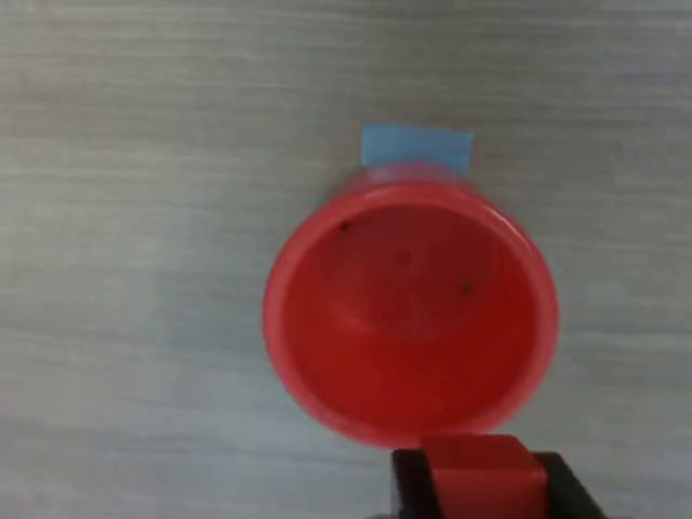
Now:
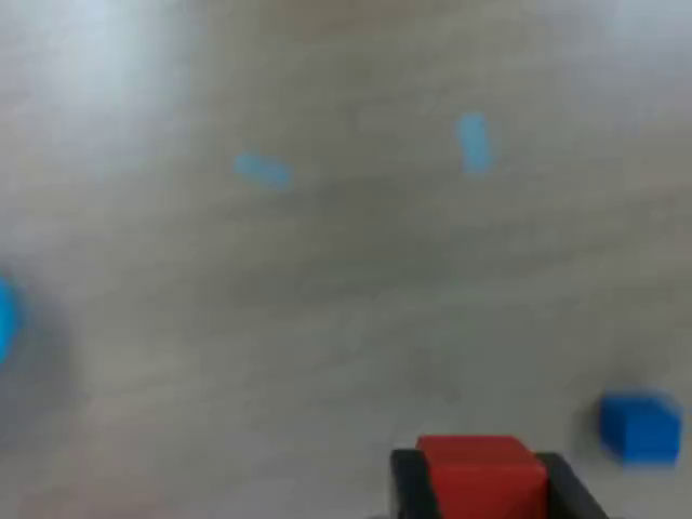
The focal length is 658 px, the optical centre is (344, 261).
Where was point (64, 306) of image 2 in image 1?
out of view
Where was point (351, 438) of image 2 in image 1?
out of view
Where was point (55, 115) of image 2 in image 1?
out of view
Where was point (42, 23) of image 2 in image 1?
out of view
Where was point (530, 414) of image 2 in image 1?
out of view
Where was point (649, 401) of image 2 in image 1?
out of view
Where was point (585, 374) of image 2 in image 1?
out of view
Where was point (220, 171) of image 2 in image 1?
out of view
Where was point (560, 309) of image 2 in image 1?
out of view
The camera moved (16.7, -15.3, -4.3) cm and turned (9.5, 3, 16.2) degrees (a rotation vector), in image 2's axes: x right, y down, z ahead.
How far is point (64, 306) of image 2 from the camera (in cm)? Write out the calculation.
In image 1: out of view, so can't triangulate
Depth by eye ≈ 29.4 cm
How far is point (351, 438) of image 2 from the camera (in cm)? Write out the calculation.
In image 1: out of view, so can't triangulate
Depth by eye ≈ 31.6 cm
